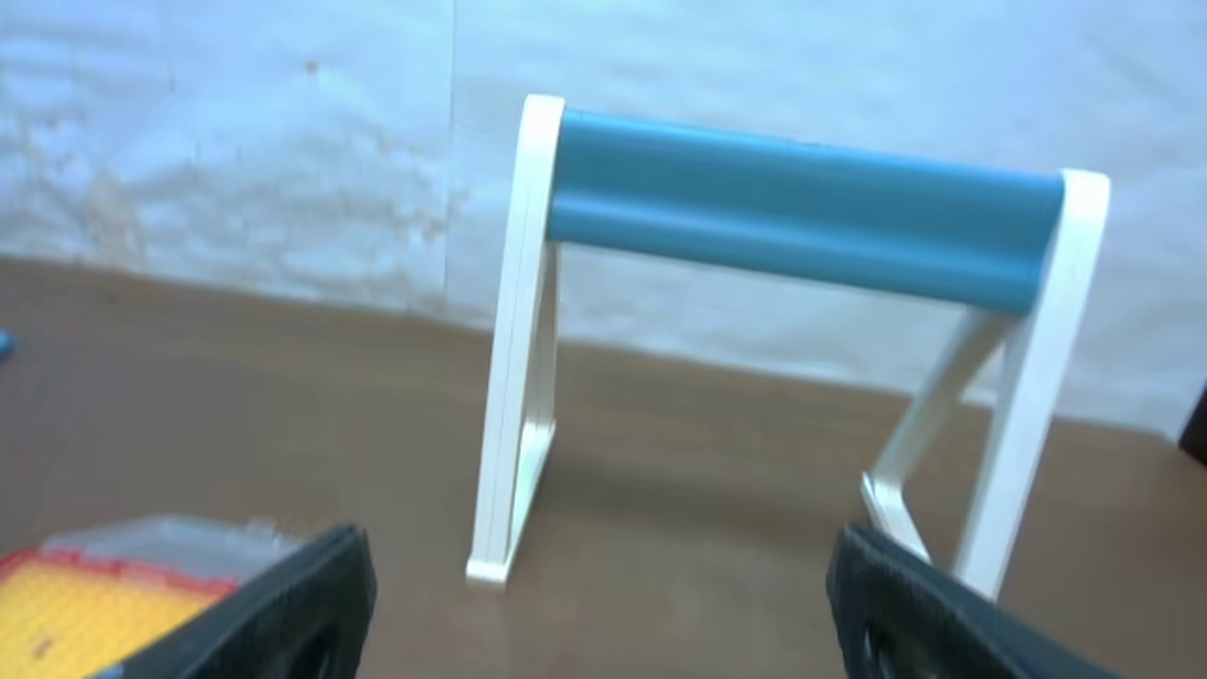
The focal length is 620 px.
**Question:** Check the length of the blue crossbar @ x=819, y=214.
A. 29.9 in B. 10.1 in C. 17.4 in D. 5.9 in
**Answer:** B

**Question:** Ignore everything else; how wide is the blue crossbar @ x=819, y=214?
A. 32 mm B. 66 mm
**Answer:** B

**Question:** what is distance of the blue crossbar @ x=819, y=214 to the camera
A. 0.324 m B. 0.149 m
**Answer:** A

